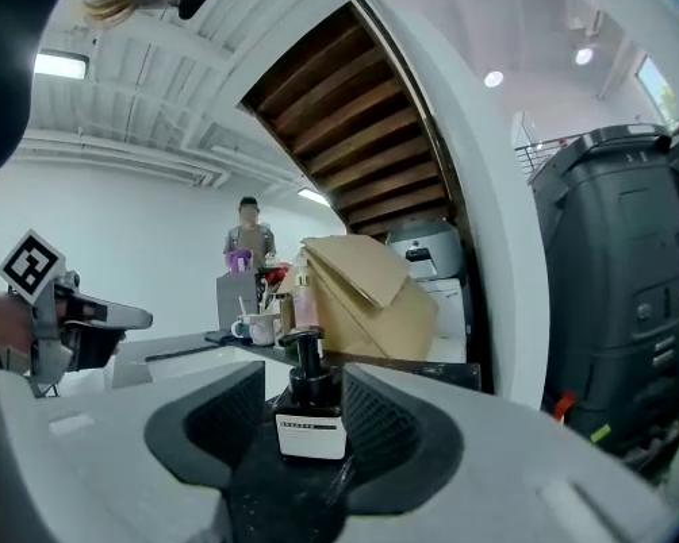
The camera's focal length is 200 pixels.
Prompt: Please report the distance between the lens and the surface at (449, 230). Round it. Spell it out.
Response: one hundred thirty-three centimetres

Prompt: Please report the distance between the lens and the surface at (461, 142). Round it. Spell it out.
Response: eighty-three centimetres

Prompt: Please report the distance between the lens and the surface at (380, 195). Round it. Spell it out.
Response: two hundred eleven centimetres

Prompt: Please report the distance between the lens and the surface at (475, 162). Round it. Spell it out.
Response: sixty-six centimetres

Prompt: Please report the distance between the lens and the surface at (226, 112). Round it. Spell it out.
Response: one hundred thirty-five centimetres

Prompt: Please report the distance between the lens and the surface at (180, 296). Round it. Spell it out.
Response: one hundred ninety-four centimetres

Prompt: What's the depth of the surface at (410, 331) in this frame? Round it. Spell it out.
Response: fifty-five centimetres

